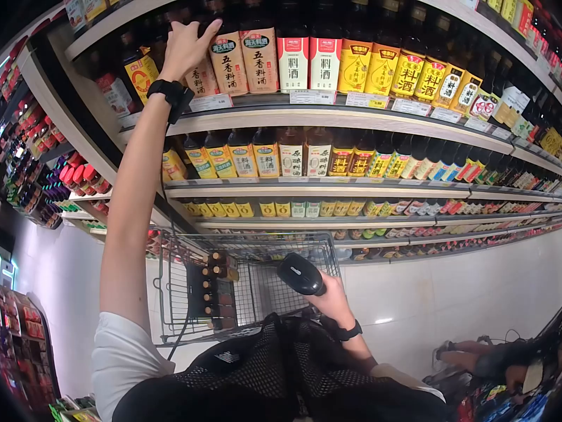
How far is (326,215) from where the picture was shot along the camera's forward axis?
0.913 metres

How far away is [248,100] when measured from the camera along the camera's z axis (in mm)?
418

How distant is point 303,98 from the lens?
0.403m

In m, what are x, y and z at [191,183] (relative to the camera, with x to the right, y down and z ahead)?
(-0.310, -0.094, 0.699)

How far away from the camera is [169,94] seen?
255 mm

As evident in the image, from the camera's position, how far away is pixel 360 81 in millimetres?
359

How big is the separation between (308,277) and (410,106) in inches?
16.99

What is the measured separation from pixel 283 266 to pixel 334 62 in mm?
419

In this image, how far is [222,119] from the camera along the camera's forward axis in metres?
0.439

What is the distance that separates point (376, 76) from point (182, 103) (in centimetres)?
37.4

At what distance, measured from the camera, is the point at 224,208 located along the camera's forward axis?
2.921 feet

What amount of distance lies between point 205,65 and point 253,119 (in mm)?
160

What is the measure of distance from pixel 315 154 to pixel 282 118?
0.577 feet

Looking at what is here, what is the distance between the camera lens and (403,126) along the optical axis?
0.397m

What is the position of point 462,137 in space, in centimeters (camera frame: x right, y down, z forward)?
(45.8, -18.4, 37.8)

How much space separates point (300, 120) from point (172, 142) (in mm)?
406

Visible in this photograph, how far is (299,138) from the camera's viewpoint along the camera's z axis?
0.536 metres

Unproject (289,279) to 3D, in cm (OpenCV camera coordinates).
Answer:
(1.7, 13.9, 42.6)
